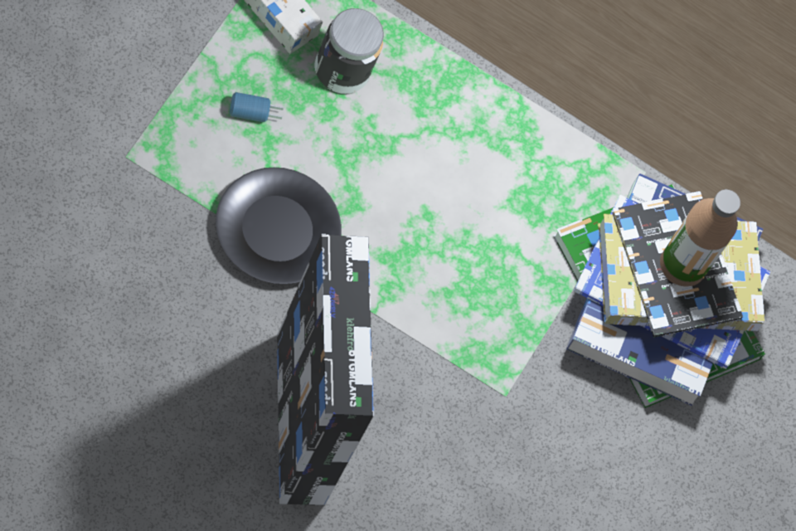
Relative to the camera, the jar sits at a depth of 3.94 m.
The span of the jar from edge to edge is 0.07 m.
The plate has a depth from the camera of 3.94 m.
